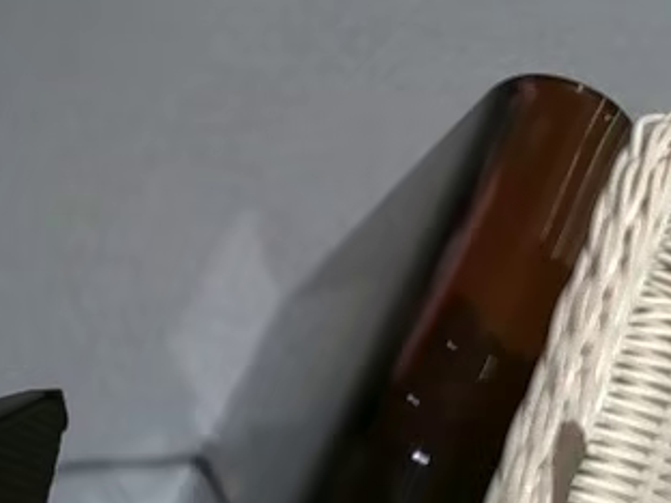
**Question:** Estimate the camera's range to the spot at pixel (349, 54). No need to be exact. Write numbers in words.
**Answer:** Sixty-six centimetres

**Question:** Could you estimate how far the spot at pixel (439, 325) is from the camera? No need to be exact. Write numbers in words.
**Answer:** Twenty-five centimetres

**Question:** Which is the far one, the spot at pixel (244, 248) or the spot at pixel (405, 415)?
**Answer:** The spot at pixel (244, 248)

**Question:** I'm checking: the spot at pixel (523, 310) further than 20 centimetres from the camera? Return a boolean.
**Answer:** True

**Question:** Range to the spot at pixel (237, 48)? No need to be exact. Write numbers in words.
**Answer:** Sixty-five centimetres

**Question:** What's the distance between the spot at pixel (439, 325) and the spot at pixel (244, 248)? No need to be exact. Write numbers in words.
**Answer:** Thirty-six centimetres

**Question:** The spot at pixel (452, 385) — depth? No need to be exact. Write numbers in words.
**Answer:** Twenty-four centimetres

